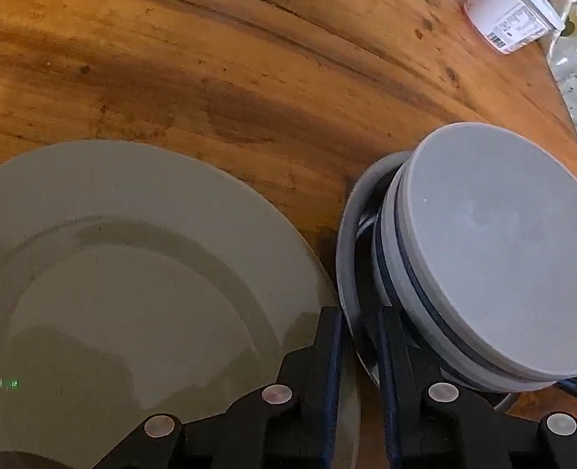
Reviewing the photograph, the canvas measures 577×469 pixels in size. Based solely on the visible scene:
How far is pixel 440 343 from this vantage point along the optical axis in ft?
0.349

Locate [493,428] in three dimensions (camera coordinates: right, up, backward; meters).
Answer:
(0.038, -0.039, -0.060)

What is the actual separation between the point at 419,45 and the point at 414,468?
0.315 meters

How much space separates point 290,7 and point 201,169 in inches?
6.45

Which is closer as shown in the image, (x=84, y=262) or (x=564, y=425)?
(x=564, y=425)

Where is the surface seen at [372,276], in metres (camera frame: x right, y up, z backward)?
(0.029, -0.015, -0.133)

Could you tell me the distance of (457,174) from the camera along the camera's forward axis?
0.129 meters

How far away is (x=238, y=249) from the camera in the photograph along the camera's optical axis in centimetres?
12.6

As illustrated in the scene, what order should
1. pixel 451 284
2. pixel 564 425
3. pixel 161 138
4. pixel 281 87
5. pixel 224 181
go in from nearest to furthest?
pixel 564 425
pixel 451 284
pixel 224 181
pixel 161 138
pixel 281 87

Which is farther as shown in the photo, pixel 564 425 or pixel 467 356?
pixel 467 356

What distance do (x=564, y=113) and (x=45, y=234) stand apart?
24.62 inches

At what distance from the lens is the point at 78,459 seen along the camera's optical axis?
90 mm

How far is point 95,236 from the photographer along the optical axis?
0.107m

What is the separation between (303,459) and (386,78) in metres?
0.240

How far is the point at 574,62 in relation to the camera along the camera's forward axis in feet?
1.879

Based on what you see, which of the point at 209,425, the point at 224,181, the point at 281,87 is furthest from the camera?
the point at 281,87

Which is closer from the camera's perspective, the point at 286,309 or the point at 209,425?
the point at 209,425

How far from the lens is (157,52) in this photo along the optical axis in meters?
0.167

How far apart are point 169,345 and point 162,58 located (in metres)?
0.134

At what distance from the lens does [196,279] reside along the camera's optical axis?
120 mm

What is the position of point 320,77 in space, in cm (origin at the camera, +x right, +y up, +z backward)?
(1.7, 9.2, -21.1)

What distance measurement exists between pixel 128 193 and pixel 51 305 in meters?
0.043

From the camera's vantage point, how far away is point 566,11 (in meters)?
0.427
